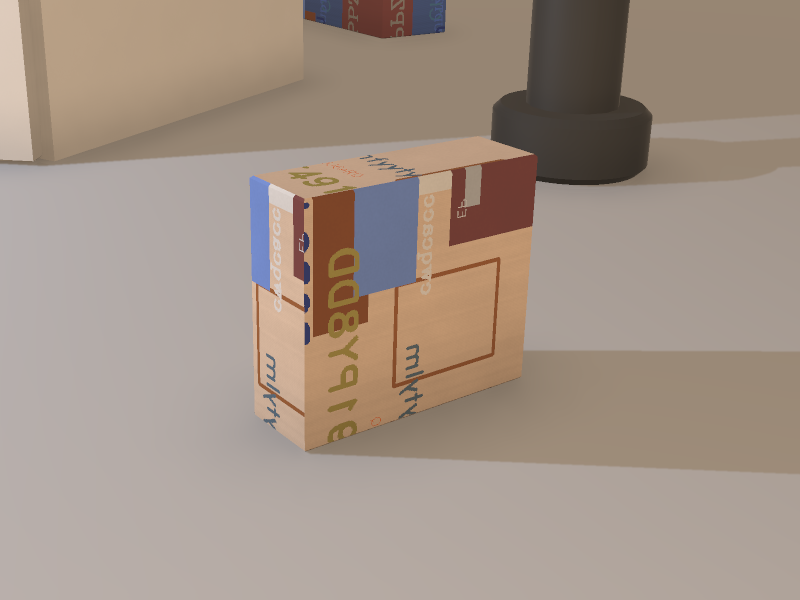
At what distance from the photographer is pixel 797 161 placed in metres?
0.677

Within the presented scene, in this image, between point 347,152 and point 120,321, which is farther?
point 347,152

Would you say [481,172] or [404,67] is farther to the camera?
[404,67]

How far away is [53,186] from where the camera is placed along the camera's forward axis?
23.25 inches

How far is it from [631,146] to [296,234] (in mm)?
336

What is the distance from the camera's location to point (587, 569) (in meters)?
0.297

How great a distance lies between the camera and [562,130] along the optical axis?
0.605 meters

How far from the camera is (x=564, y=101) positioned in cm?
61.8

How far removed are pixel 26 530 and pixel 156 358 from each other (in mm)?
108

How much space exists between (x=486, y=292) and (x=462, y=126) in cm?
37.4

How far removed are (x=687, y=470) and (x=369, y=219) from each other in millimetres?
120

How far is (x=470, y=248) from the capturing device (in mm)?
364

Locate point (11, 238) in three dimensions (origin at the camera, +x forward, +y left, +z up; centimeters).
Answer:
(51.7, 17.3, 2.7)

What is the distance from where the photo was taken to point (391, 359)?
358 millimetres

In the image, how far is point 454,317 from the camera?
0.369 m

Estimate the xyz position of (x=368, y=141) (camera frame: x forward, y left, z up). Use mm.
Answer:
(692, 19, 94)

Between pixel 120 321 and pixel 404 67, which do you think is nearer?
pixel 120 321
